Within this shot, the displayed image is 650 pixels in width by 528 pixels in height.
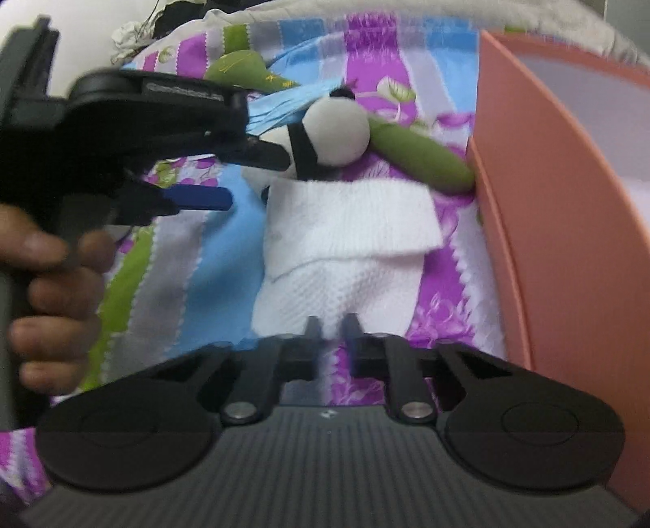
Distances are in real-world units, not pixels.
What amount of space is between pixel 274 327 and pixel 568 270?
0.488 feet

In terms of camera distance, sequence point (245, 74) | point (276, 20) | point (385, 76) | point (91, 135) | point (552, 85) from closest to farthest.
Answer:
point (91, 135)
point (552, 85)
point (385, 76)
point (245, 74)
point (276, 20)

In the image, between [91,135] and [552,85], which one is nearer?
[91,135]

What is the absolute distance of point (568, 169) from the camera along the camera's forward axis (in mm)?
78

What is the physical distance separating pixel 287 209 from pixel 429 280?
106 millimetres

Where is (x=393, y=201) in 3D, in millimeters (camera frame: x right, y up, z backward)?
(42, 34, -193)

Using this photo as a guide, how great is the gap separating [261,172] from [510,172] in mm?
170

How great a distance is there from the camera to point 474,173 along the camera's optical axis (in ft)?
0.673

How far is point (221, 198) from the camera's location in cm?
22.8

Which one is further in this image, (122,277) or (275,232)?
(122,277)

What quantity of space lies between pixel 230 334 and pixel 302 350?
92 mm

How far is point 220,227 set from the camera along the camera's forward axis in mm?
239

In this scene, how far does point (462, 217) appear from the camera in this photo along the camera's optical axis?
204 millimetres

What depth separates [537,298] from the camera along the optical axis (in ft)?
0.362

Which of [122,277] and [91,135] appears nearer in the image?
[91,135]

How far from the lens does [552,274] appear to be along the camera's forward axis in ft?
0.316

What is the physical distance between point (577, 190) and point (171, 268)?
0.265 m

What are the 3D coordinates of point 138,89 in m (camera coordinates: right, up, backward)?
(-0.078, 0.067, -0.091)

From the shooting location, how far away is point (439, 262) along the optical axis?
188 mm

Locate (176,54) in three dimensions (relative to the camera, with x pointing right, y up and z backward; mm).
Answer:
(-294, 382, -432)

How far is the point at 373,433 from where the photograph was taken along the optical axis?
0.054m

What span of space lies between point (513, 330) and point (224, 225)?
0.220 m

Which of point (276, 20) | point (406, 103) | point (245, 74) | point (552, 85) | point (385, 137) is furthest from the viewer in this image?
point (276, 20)
